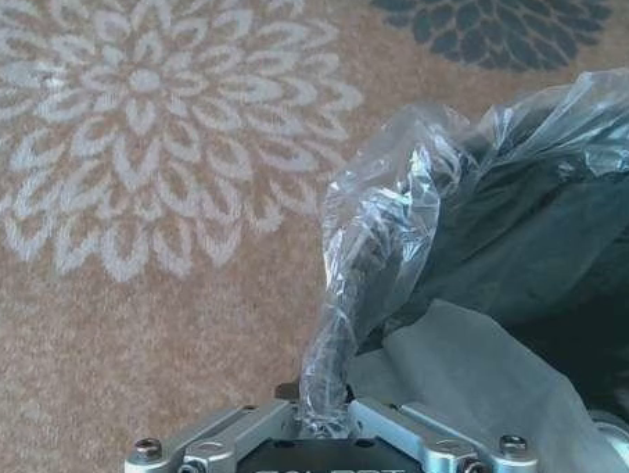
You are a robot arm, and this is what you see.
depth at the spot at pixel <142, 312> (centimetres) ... 44.6
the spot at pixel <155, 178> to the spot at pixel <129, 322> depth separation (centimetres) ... 6.9
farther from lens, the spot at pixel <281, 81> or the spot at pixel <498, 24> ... spot at pixel <498, 24>
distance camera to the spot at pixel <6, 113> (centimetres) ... 51.0
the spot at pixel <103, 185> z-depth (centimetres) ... 49.5
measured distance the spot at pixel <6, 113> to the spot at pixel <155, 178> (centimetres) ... 15.9
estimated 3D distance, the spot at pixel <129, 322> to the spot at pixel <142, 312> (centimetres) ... 1.3
